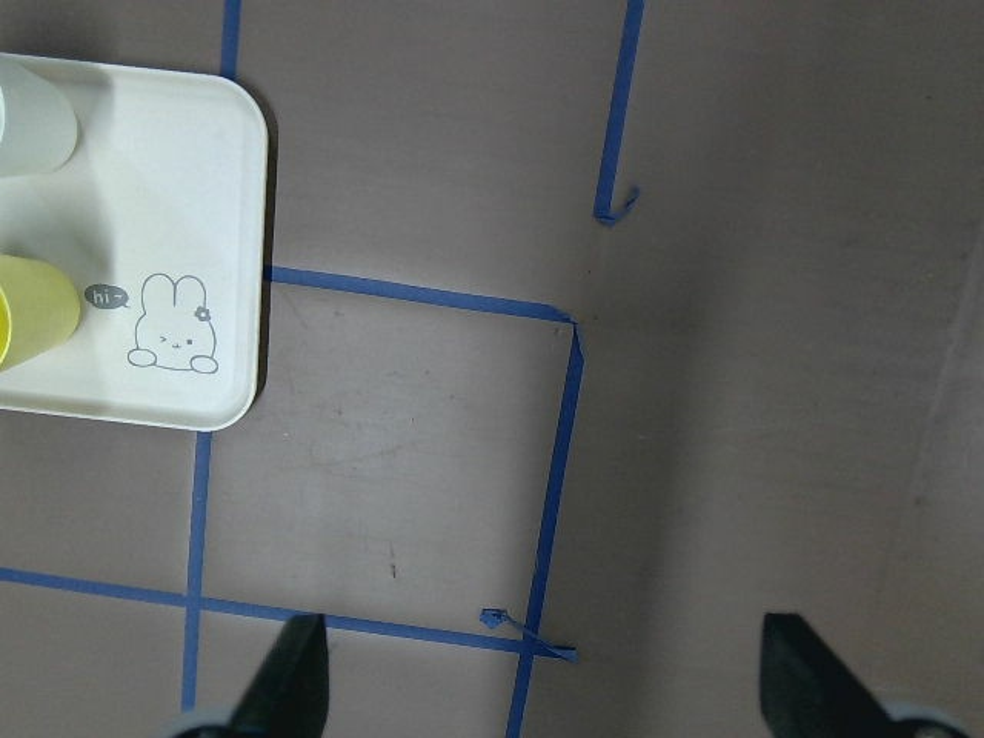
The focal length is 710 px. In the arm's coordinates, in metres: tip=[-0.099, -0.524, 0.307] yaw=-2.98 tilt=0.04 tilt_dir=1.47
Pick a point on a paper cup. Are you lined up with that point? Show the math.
Paper cup: at (39, 299)
Where the gripper would land: (522, 387)
Error right in the image ≈ -0.284 m
Error up in the image ≈ 0.067 m
Image right, in the arm's axes = (cos(yaw), sin(yaw)) = (cos(-2.98), sin(-2.98)) = (-0.987, -0.161)
Image up, in the arm's axes = (-sin(yaw), cos(yaw)) = (0.161, -0.987)
Move = error right * image right + error up * image up = -0.284 * (-0.987, -0.161) + 0.067 * (0.161, -0.987) = (0.291, -0.020) m
New position = tip + move = (-0.099, -0.524) + (0.291, -0.020) = (0.192, -0.544) m
Length of the move = sqrt(0.291^2 + (-0.020)^2) = 0.292 m
Lined up (within 0.02 m)? 0.292 >= 0.02, so no
